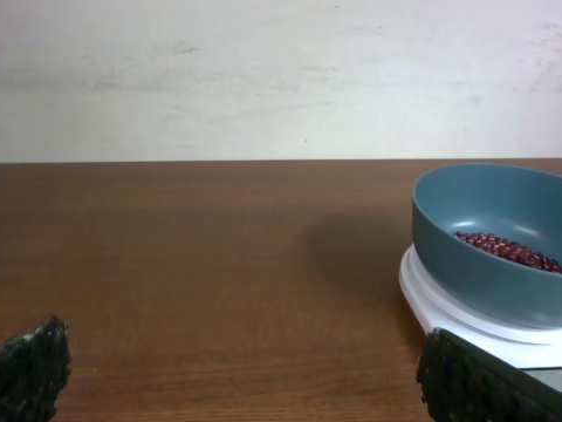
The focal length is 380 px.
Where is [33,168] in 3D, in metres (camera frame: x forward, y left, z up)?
(0.565, 0.389, 0.067)

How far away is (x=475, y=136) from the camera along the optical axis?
0.655 meters

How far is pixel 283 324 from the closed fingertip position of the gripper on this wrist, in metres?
0.240

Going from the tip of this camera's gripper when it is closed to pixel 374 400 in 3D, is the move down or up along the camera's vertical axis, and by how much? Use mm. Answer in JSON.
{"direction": "down", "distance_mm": 99}

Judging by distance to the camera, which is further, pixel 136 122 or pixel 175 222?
pixel 136 122

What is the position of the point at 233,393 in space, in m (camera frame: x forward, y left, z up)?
(0.267, 0.034, -0.129)

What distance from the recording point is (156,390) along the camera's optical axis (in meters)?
0.263

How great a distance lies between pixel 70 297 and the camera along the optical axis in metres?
0.335

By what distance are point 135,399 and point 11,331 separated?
0.437 ft

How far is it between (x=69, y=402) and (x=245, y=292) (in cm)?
16.4

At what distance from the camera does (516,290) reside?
25.8 centimetres

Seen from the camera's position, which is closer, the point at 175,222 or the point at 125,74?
the point at 175,222

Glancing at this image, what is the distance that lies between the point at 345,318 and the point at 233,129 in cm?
36.6

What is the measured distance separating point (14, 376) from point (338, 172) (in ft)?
1.826

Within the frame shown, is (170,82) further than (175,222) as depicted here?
Yes

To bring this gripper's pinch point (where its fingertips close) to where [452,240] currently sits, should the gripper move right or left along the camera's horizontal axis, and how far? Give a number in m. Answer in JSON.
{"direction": "right", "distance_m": 0.125}

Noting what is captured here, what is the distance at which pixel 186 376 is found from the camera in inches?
10.81

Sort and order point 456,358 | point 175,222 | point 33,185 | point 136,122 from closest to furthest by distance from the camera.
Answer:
point 456,358 < point 175,222 < point 33,185 < point 136,122

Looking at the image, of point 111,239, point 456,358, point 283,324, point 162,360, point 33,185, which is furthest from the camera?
point 33,185

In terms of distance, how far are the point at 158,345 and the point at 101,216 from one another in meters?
0.226

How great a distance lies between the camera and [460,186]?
0.379m

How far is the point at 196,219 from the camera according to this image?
1.517 ft

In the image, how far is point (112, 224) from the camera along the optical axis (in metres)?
0.442

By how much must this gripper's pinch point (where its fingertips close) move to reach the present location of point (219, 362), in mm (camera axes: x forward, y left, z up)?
(193, 39, -82)

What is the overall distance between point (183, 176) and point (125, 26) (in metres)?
0.220

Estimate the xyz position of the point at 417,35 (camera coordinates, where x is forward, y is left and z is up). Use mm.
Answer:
(561, -195, 252)

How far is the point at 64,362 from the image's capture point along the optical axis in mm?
90
